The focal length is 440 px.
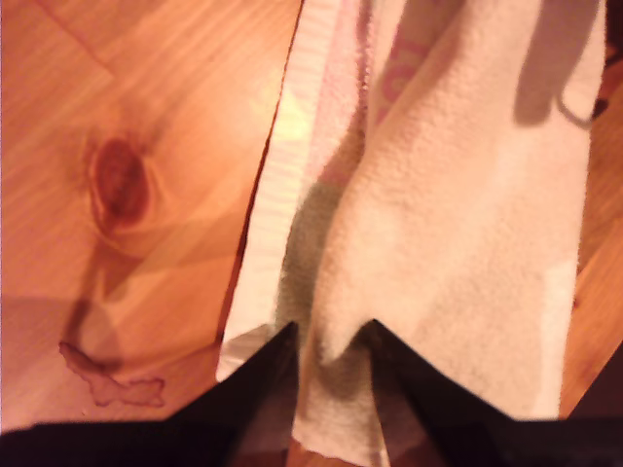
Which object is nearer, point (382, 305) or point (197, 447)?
point (197, 447)

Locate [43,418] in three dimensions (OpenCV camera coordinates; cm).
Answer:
(-9.0, 5.7, 14.2)

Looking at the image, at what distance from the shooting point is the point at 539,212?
0.516 ft

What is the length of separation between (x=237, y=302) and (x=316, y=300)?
0.037 metres

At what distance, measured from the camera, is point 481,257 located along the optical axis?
0.152 meters

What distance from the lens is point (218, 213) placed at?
6.05 inches

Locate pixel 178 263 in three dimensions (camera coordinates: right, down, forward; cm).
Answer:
(-4.9, 0.7, 15.1)

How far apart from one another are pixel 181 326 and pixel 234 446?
8.6 cm

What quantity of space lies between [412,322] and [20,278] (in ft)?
0.407

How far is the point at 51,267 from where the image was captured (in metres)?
0.140

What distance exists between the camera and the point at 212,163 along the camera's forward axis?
15.2cm

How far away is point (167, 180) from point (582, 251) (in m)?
0.179

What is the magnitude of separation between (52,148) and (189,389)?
9.1 centimetres

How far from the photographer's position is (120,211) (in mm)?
145

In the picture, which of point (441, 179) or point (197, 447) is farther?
point (441, 179)

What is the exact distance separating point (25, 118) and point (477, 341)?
6.38 inches

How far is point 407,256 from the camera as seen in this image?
140mm

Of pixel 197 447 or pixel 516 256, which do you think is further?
pixel 516 256

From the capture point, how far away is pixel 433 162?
0.454 feet

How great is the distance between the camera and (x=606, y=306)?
0.206 m

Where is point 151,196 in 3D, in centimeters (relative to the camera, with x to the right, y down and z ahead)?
(-5.7, -1.6, 14.7)
